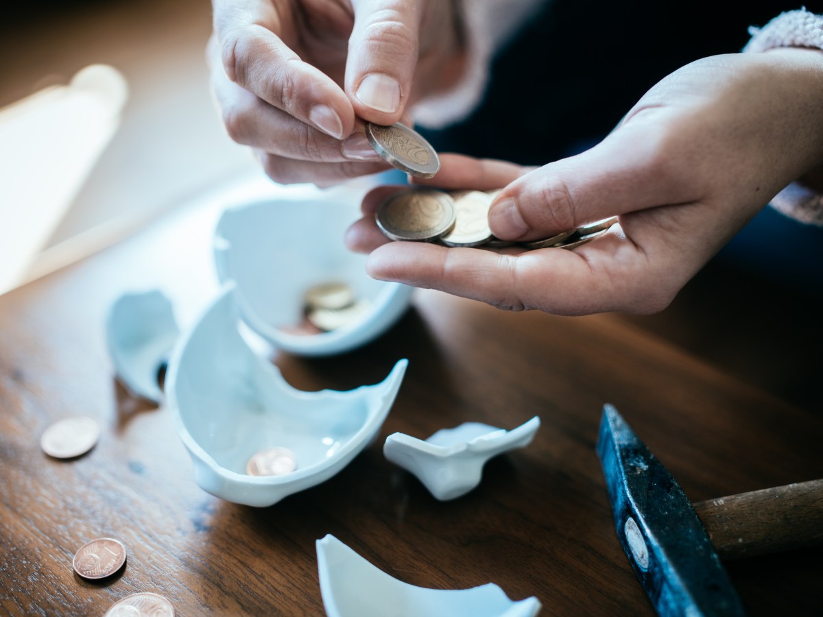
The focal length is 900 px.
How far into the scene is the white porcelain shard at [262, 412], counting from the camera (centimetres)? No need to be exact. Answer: The white porcelain shard at [262, 412] has a depth from the camera of 33 cm.
